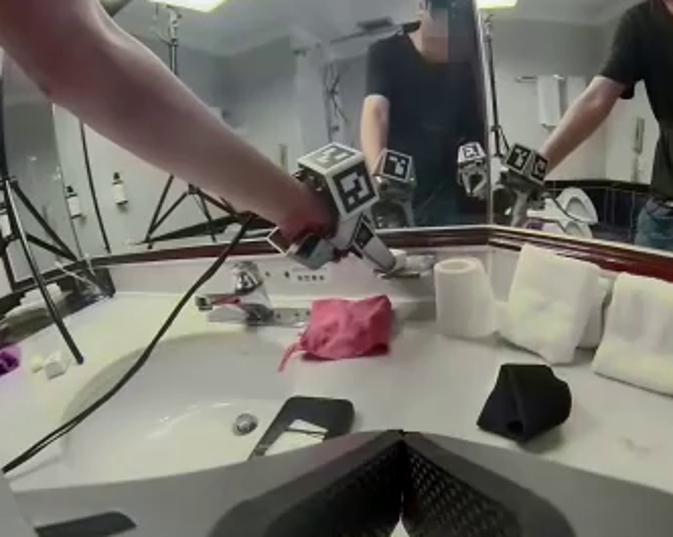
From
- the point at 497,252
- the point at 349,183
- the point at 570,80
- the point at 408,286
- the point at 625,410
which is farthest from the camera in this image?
the point at 570,80

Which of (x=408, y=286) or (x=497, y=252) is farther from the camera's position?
(x=408, y=286)

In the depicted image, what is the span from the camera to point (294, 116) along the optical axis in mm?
2047

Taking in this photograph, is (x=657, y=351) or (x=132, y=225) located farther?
(x=132, y=225)

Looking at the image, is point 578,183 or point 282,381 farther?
point 578,183

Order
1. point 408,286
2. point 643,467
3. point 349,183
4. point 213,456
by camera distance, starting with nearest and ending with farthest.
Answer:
point 643,467, point 213,456, point 349,183, point 408,286

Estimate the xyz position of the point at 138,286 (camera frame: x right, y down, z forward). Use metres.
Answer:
(-0.650, 0.056, 0.960)

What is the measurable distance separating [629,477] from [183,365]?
1.986 feet

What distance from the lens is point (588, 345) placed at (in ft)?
0.95

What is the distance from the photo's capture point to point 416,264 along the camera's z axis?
1.617 feet

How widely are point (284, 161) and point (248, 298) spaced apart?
5.935ft

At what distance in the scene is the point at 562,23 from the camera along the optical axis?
1.44 m

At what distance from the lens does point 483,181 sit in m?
0.45

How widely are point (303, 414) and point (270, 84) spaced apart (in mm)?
2305

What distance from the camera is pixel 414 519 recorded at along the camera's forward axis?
8.4 cm

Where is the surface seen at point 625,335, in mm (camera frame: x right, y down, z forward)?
(322, 77, 245)

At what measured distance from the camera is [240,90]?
6.923 feet

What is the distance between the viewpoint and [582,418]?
0.21m

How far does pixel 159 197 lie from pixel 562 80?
272.8cm

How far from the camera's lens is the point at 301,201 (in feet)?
1.25

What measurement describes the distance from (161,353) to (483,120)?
2.304ft

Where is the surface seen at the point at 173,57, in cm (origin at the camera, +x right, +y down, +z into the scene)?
(-63.8, -76.9, 99.5)

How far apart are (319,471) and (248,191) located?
322 mm
